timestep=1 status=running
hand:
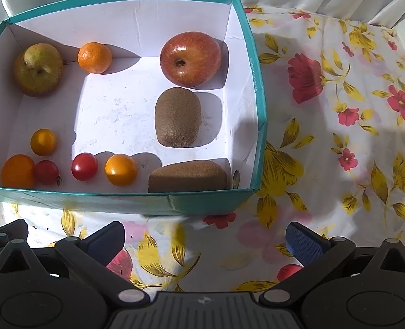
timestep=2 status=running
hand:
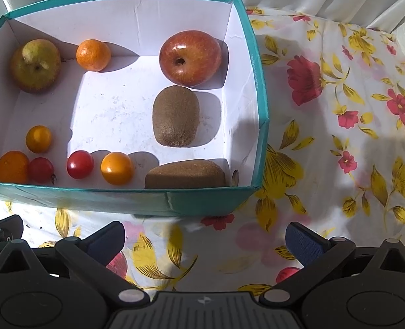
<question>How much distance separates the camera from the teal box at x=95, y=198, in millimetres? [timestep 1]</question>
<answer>Approximately 148mm</answer>
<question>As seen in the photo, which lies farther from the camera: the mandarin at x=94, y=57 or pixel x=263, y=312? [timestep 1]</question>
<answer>The mandarin at x=94, y=57</answer>
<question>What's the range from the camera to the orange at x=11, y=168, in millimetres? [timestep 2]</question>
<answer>Approximately 200mm</answer>
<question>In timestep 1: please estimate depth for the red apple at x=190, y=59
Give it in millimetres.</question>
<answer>Approximately 240mm</answer>
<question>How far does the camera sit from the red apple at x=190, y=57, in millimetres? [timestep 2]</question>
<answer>Approximately 237mm</answer>
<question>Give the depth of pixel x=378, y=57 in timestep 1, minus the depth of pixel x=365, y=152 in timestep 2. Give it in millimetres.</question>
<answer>65mm</answer>
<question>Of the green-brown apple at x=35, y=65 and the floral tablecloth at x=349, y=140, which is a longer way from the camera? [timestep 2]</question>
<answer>The floral tablecloth</answer>
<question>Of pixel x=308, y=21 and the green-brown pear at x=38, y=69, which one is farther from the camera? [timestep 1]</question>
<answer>Pixel x=308, y=21</answer>
